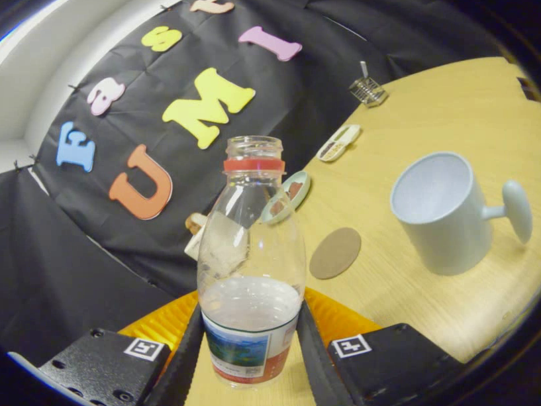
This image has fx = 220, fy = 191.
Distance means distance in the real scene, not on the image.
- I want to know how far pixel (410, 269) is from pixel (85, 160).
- Roughly 135.3 centimeters.
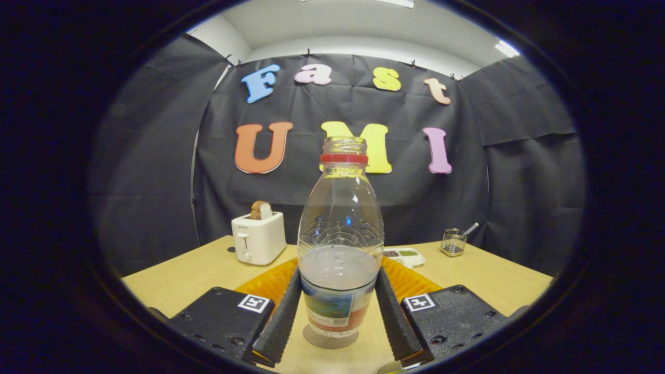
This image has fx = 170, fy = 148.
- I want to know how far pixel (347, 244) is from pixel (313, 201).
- Roughly 3.6 centimeters.
